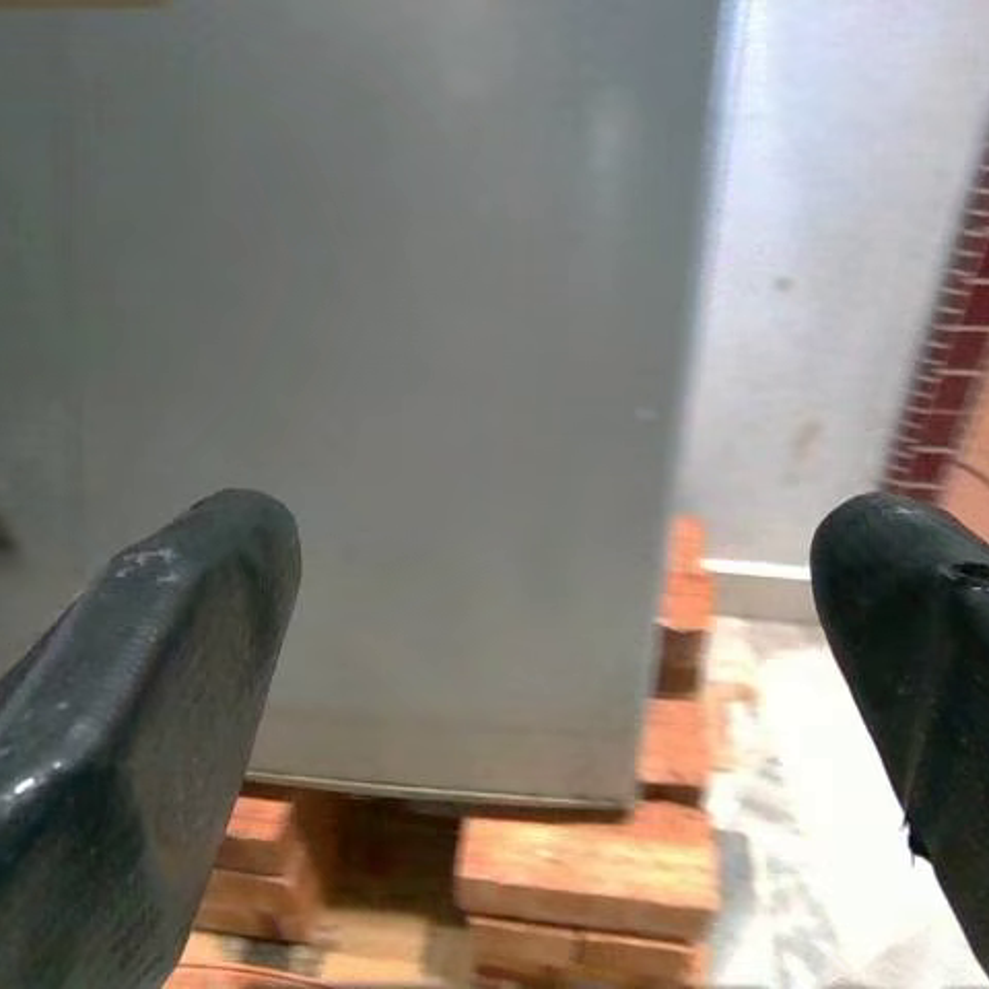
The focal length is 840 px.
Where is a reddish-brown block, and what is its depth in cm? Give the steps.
Location: (637, 874)
Edges: (458, 847), (718, 876)
Apparent size = sqrt((718 - 458)^2 + (876 - 847)^2) = 262 px
True size: about 21.6 cm
Distance from the camera = focal length * true size / apparent size = 840 * 21.6 / 262 = 69.3 cm
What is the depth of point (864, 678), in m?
0.091
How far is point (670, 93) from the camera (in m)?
0.386
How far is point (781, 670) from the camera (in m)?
1.093
